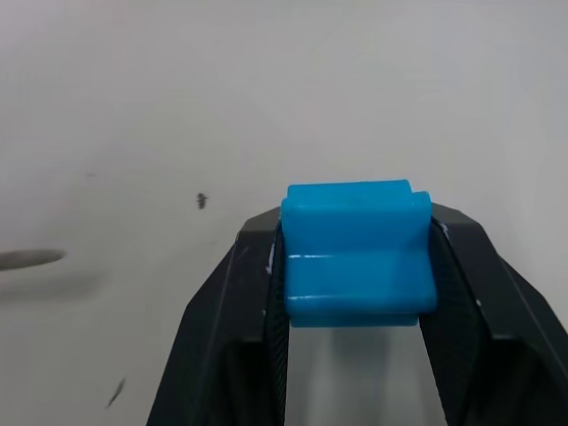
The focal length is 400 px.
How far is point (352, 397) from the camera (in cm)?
9.5
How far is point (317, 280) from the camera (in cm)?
7.6
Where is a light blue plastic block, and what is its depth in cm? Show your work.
Pixel: (355, 235)
Opposite edges: (355, 183), (361, 325)
Span in pixels = √((361 - 355)² + (325 - 183)²) = 142 px
Actual span ≈ 2.8 cm
Distance from the camera = focal length × actual span / span in pixels = 400 × 2.8 / 142 = 7.9 cm
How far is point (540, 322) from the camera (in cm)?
6.0
